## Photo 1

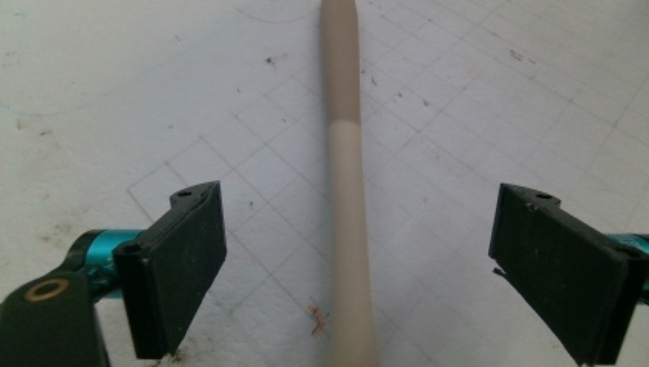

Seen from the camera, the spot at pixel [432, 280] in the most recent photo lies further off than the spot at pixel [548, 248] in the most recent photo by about 5.4 centimetres.
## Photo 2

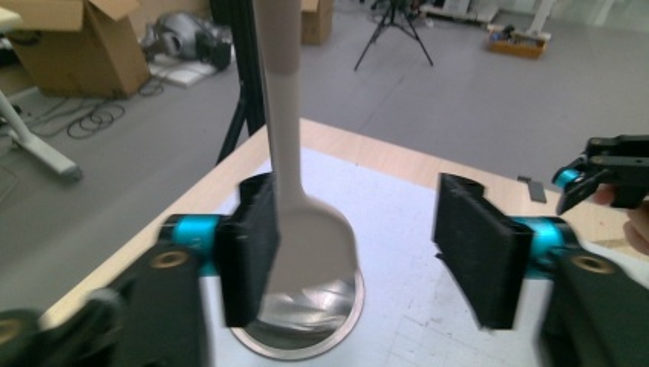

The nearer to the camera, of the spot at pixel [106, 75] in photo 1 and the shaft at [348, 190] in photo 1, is the shaft at [348, 190] in photo 1.
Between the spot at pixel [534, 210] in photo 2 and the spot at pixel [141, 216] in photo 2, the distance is 125.8 centimetres.
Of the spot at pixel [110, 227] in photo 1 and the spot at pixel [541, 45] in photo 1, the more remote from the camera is the spot at pixel [541, 45] in photo 1.
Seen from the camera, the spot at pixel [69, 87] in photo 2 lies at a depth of 185.8 centimetres.
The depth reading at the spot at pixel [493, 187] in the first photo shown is 15.2 centimetres.
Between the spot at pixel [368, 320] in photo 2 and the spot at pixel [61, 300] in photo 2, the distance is 32.7 centimetres.
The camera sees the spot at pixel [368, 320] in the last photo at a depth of 33.0 centimetres.
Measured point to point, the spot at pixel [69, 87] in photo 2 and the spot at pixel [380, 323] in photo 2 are 224.4 centimetres apart.
